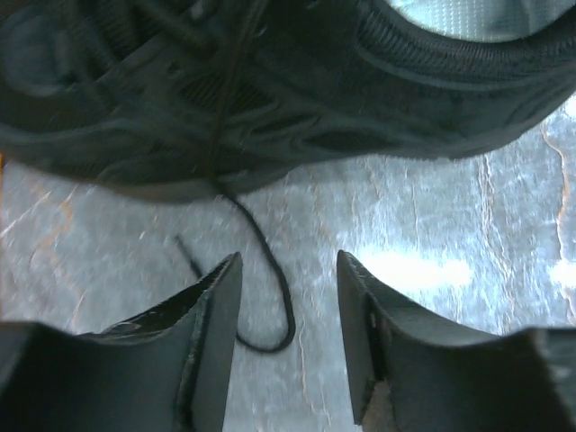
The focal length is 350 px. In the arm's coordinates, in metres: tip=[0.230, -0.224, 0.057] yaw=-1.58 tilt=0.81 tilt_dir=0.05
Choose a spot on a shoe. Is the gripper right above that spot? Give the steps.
Shoe: at (112, 85)
Spot straight below the gripper: (295, 244)
Offset right in the picture ≈ -0.056 m
Offset up in the picture ≈ 0.064 m
Picture right, in the arm's axes = (cos(yaw), sin(yaw)) = (cos(-1.58), sin(-1.58)) = (-0.009, -1.000)
Picture up, in the arm's axes = (-sin(yaw), cos(yaw)) = (1.000, -0.009)
Move = offset right · picture right + offset up · picture up = -0.056 · (-0.009, -1.000) + 0.064 · (1.000, -0.009) = (0.065, 0.055) m
Goal = tip + move = (0.230, -0.224) + (0.065, 0.055) = (0.295, -0.169) m
Distance to move = √(0.065² + 0.055²) = 0.085 m
Lined up (within 0.02 m)? 0.085 ≥ 0.02, so no
